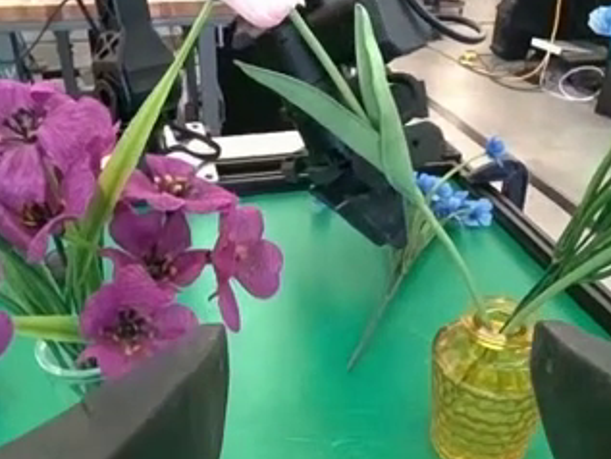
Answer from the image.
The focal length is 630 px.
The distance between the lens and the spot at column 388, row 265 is 58 cm.
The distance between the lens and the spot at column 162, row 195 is 17 cm.
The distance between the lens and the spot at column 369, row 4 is 41 cm.
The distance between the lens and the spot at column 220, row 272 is 17 cm.
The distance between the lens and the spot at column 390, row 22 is 41 cm.
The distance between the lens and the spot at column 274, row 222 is 65 cm.
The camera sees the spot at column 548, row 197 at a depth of 253 cm.
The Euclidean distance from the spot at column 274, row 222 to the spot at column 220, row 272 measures 48 cm.
